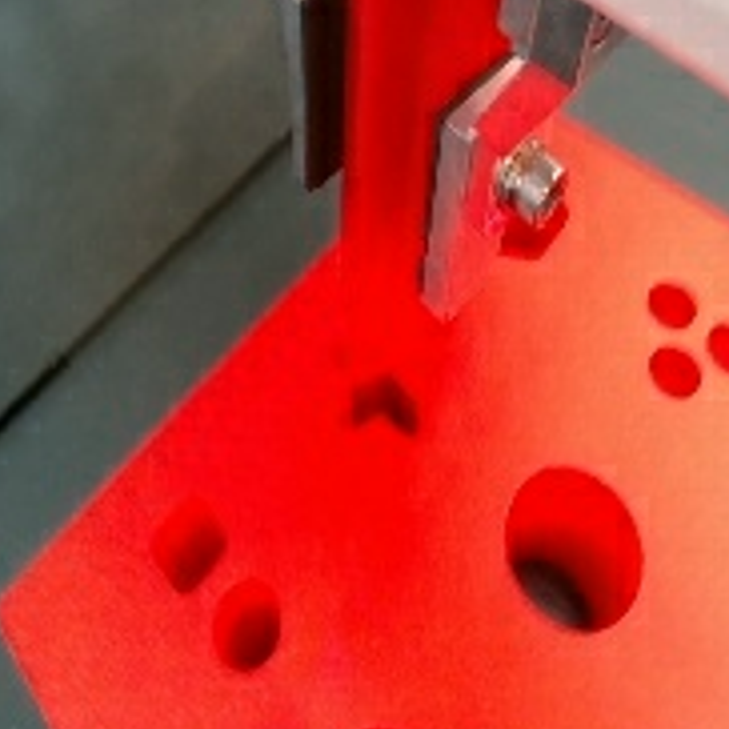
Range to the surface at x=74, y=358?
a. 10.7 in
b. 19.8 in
a.
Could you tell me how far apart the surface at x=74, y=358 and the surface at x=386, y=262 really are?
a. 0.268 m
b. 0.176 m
b.
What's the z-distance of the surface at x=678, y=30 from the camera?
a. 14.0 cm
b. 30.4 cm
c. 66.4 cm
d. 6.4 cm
d.
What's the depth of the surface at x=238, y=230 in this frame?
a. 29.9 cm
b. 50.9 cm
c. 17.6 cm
a.
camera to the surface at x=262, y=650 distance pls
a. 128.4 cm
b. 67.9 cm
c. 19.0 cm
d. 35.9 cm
c.
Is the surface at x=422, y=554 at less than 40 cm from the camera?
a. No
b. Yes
b.
